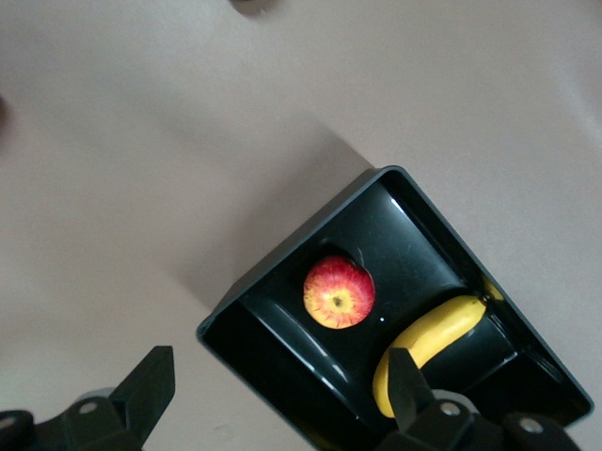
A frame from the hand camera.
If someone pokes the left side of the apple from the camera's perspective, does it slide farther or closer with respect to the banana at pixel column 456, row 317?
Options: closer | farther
closer
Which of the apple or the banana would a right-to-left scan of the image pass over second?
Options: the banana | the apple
the apple
